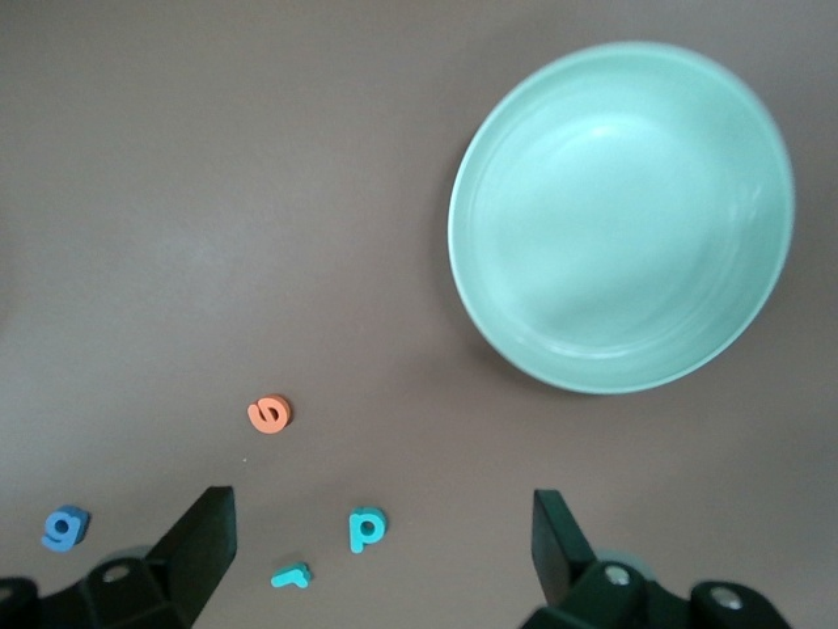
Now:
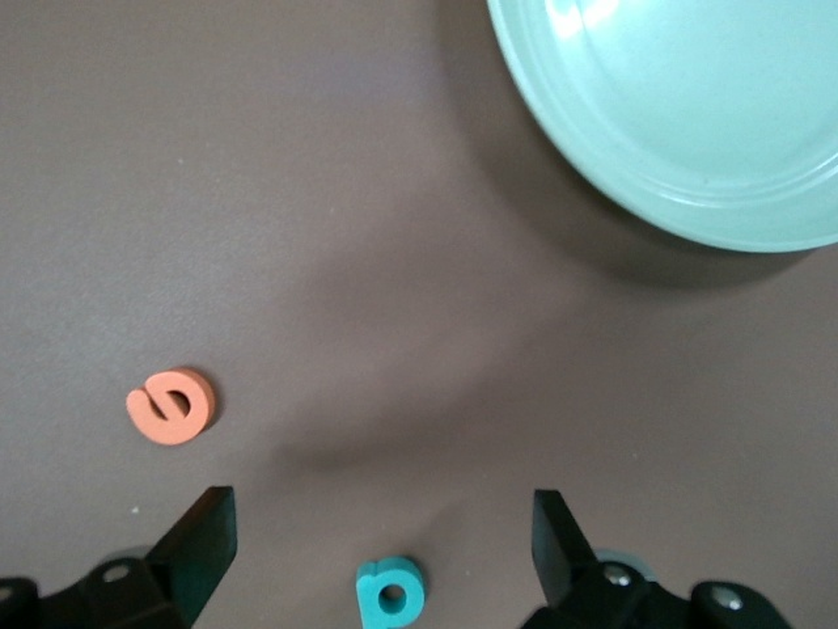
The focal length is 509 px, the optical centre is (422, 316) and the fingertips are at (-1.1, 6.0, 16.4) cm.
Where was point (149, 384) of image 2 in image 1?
[260, 403]
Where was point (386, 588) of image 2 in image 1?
[365, 522]
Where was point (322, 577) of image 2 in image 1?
[332, 510]
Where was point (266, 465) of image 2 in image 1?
[313, 449]
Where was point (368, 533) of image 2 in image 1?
[361, 492]
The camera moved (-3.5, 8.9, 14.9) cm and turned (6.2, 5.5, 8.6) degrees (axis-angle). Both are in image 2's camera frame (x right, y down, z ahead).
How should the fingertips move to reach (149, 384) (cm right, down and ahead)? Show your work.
Match in image 1: (260, 403)
Lens distortion: small
Corrected for the turn = (260, 403) rotated by (-6.2, -5.5, -8.6) degrees = (219, 494)
Parallax in y = 494 - 384 = 110 px
Pixels from centre = 494 - 316 = 178 px
Depth = (focal length * move down - pixels from centre * move ahead) / parallax = (509 * 8.9 - 178 * 14.9) / 110 = (4530.1 - 2652.2) / 110 = 1877.9 / 110 = 17.1 cm
Right of the camera = (x - centre x) * depth / focal length = (149 - 422) * 17.1 / 509 = -9.2 cm
Down from the camera = (y - centre y) * depth / focal length = (384 - 316) * 17.1 / 509 = 2.3 cm
Offset = (right, down, depth) - fingertips = (-9.2, 2.3, 17.1) - (-1.1, 6.0, 16.4) = (-8.1, -3.7, 0.7) cm
Would the fingertips close on that exact spot? no
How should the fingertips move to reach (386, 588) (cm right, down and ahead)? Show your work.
Match in image 1: (365, 522)
Lens distortion: small
Corrected for the turn = (365, 522) rotated by (-6.2, -5.5, -8.6) degrees = (349, 603)
Parallax in x = 349 - 386 = -37 px
Pixels from centre = 349 - 422 = -73 px
Depth = (focal length * move right - pixels from centre * move ahead) / parallax = (509 * (-3.5) - (-73) * 14.9) / (-37) = (-1781.5 - (-1087.7)) / (-37) = -693.8 / (-37) = 18.8 cm
Right of the camera = (x - centre x) * depth / focal length = (386 - 422) * 18.8 / 509 = -1.3 cm
Down from the camera = (y - centre y) * depth / focal length = (588 - 316) * 18.8 / 509 = 10.0 cm
Offset = (right, down, depth) - fingertips = (-1.3, 10.0, 18.8) - (-1.1, 6.0, 16.4) = (-0.2, 4.0, 2.4) cm
Would the fingertips close on that exact spot? no
